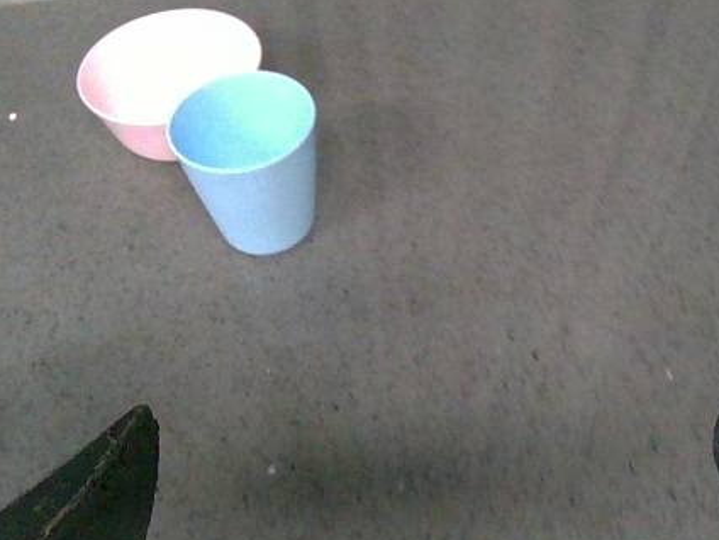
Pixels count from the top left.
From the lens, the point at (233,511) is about 0.305 meters away.
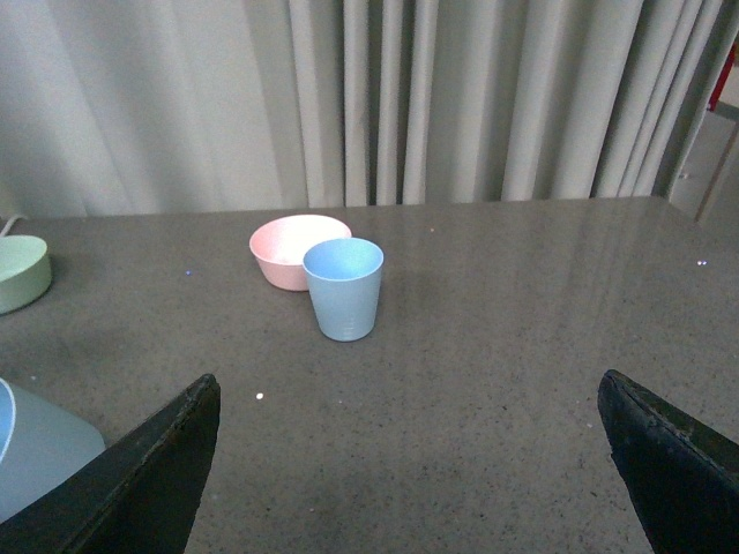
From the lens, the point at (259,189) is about 0.696 meters away.
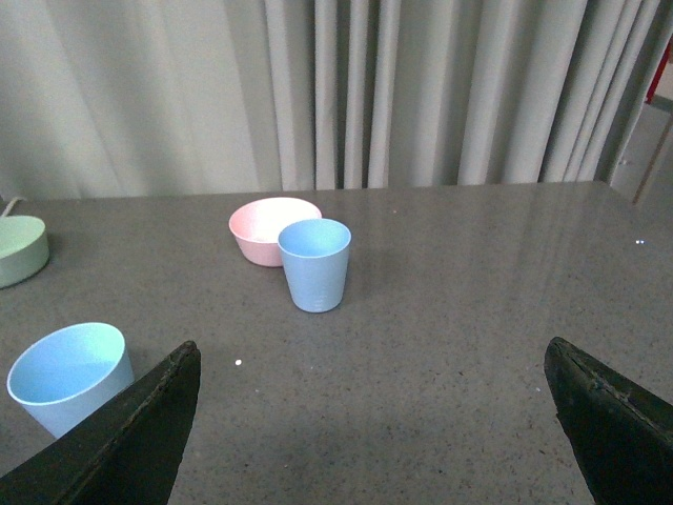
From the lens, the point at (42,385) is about 0.310 meters away.
